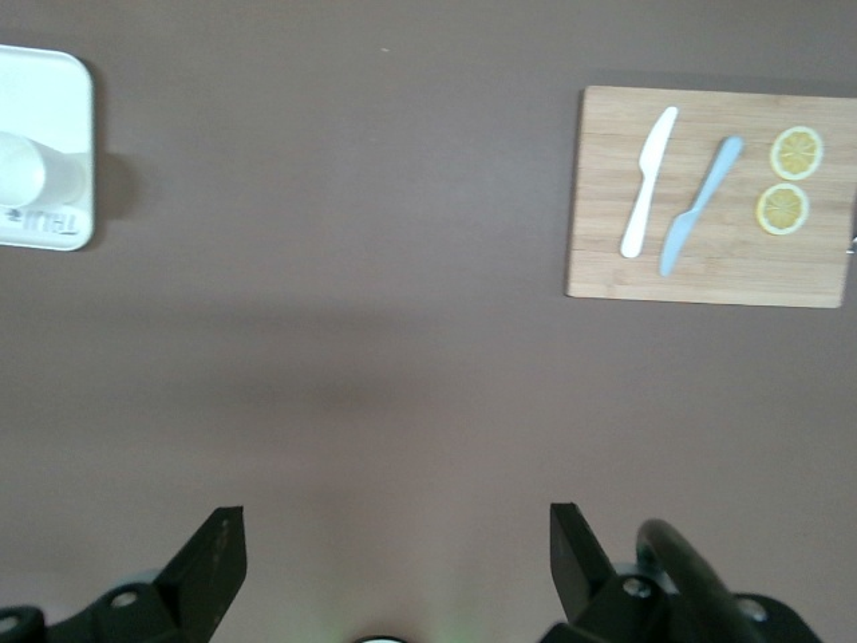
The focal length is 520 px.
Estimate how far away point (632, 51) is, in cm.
58.3
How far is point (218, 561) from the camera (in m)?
0.131
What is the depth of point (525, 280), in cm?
62.5
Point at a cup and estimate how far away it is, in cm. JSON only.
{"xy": [40, 177], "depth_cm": 52.2}
